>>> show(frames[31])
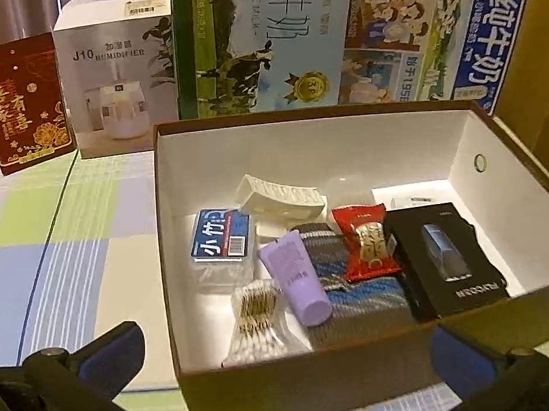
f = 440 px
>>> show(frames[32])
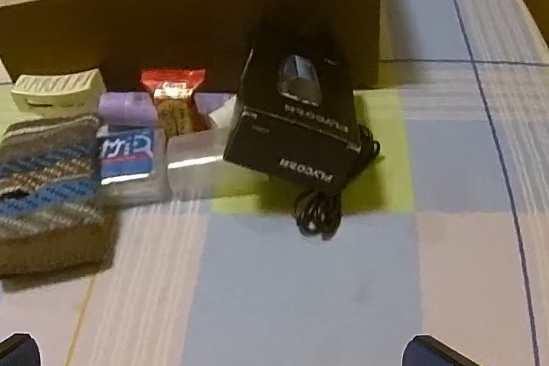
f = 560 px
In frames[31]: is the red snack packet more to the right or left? right
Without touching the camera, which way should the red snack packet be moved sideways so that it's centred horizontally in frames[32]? right
